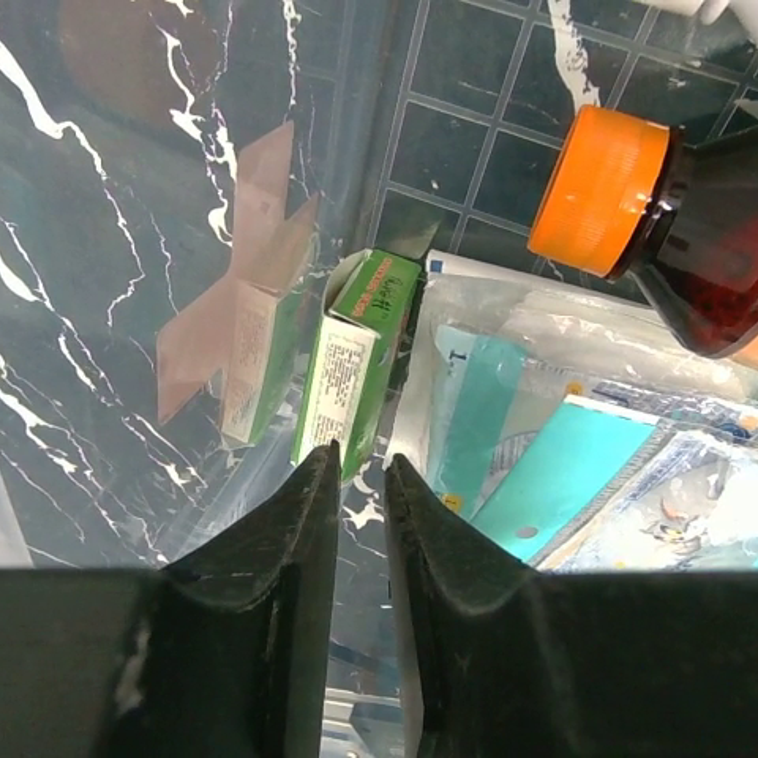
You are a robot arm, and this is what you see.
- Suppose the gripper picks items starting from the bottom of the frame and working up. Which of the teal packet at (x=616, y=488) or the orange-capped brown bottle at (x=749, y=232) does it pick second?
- the orange-capped brown bottle
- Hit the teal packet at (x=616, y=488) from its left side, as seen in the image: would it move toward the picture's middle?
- no
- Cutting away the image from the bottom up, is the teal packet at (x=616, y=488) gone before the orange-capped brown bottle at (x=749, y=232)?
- yes
